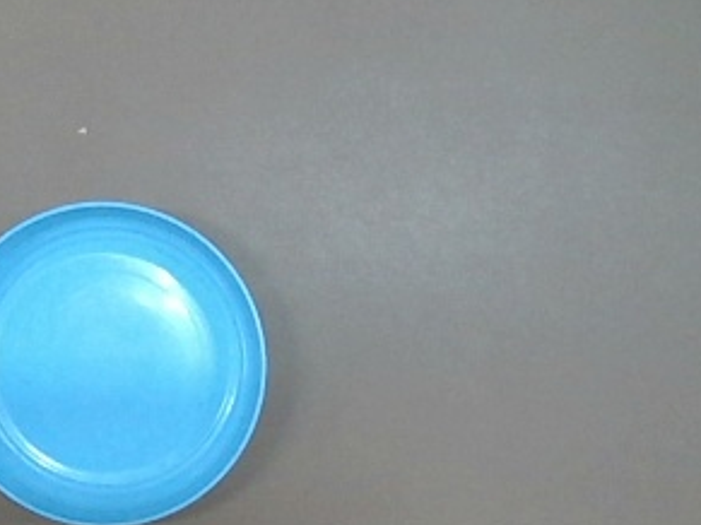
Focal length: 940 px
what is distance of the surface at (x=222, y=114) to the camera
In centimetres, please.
58

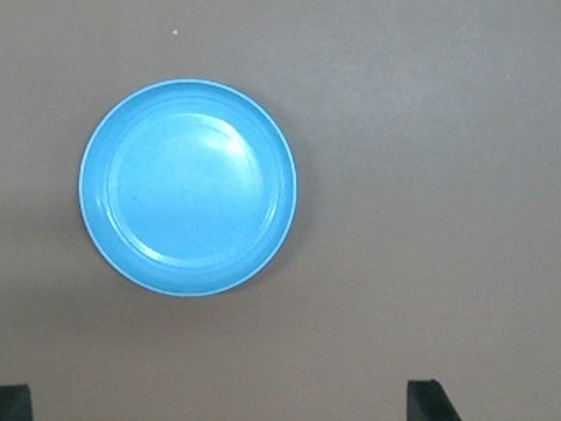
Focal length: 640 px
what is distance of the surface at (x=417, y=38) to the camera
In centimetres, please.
58

